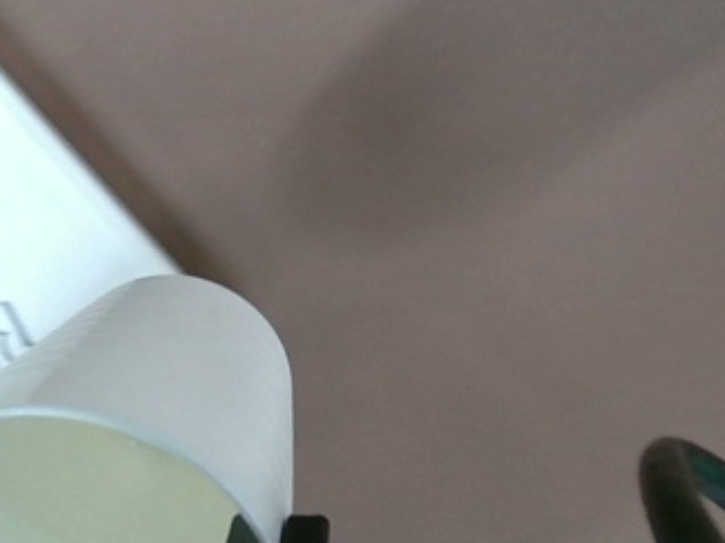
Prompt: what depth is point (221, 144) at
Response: Roughly 29.0 cm.

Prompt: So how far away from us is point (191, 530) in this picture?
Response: Roughly 19.8 cm.

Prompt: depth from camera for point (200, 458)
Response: Roughly 13.0 cm.

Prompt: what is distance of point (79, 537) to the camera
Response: Roughly 18.4 cm.

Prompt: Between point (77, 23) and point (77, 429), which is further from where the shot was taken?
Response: Point (77, 23).

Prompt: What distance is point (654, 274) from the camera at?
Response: Roughly 31.0 cm.

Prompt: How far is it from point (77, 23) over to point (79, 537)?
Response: Roughly 16.7 cm.

